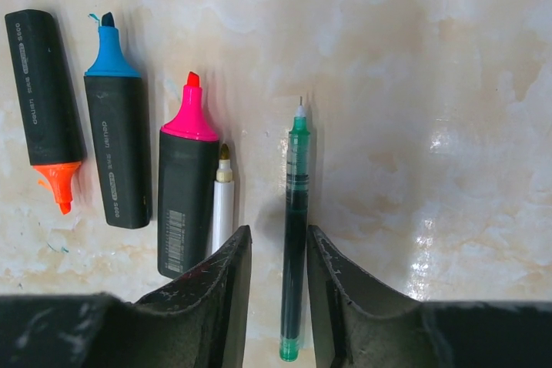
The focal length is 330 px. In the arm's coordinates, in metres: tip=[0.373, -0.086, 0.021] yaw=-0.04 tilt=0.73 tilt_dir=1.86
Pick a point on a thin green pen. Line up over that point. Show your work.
Thin green pen: pixel (299, 135)
Spot straight below the gripper: (282, 229)
Error right in the image ≈ 0.009 m
Error up in the image ≈ 0.042 m
Image right, in the arm's axes = (cos(yaw), sin(yaw)) = (cos(-0.04), sin(-0.04)) = (0.999, -0.040)
Image up, in the arm's axes = (-sin(yaw), cos(yaw)) = (0.040, 0.999)
Move = error right · image right + error up · image up = 0.009 · (0.999, -0.040) + 0.042 · (0.040, 0.999) = (0.011, 0.042) m
Target = tip + move = (0.373, -0.086) + (0.011, 0.042) = (0.384, -0.044) m
Length of the move = √(0.011² + 0.042²) = 0.043 m
Lined up before the move (within 0.02 m)? 0.043 ≥ 0.02, so no
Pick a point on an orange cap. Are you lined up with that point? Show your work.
Orange cap: pixel (58, 172)
Spot straight below the gripper: (282, 229)
Error right in the image ≈ -0.118 m
Error up in the image ≈ 0.021 m
Image right, in the arm's axes = (cos(yaw), sin(yaw)) = (cos(-0.04), sin(-0.04)) = (0.999, -0.040)
Image up, in the arm's axes = (-sin(yaw), cos(yaw)) = (0.040, 0.999)
Move = error right · image right + error up · image up = -0.118 · (0.999, -0.040) + 0.021 · (0.040, 0.999) = (-0.117, 0.026) m
Target = tip + move = (0.373, -0.086) + (-0.117, 0.026) = (0.256, -0.060) m
Length of the move = √((-0.117)² + 0.026²) = 0.120 m
Lined up (within 0.02 m)? 0.120 ≥ 0.02, so no
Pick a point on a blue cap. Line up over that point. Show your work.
Blue cap: pixel (110, 65)
Spot straight below the gripper: (282, 229)
Error right in the image ≈ -0.076 m
Error up in the image ≈ 0.072 m
Image right, in the arm's axes = (cos(yaw), sin(yaw)) = (cos(-0.04), sin(-0.04)) = (0.999, -0.040)
Image up, in the arm's axes = (-sin(yaw), cos(yaw)) = (0.040, 0.999)
Move = error right · image right + error up · image up = -0.076 · (0.999, -0.040) + 0.072 · (0.040, 0.999) = (-0.073, 0.075) m
Target = tip + move = (0.373, -0.086) + (-0.073, 0.075) = (0.300, -0.011) m
Length of the move = √((-0.073)² + 0.075²) = 0.105 m
Lined up before the move (within 0.02 m)? 0.105 ≥ 0.02, so no
